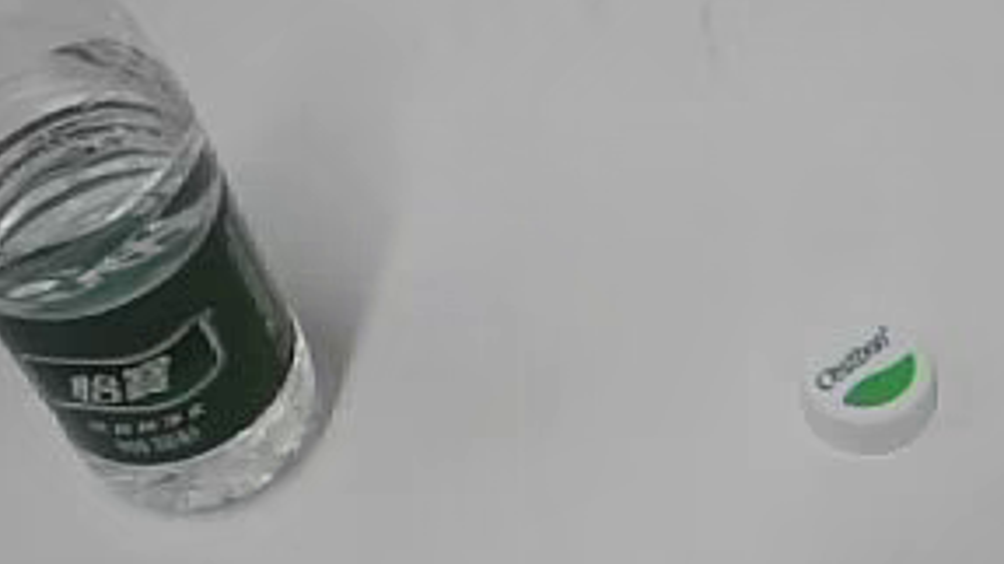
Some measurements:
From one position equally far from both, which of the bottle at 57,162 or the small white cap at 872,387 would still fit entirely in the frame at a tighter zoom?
The small white cap.
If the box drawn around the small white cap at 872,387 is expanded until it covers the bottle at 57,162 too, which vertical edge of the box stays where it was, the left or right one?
Right.
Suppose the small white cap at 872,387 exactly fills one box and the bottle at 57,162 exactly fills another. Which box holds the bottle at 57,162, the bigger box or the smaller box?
The bigger box.
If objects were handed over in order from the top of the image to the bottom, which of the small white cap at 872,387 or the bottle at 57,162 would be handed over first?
The bottle.
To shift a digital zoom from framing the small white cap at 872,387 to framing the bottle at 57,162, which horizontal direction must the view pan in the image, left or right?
Left.
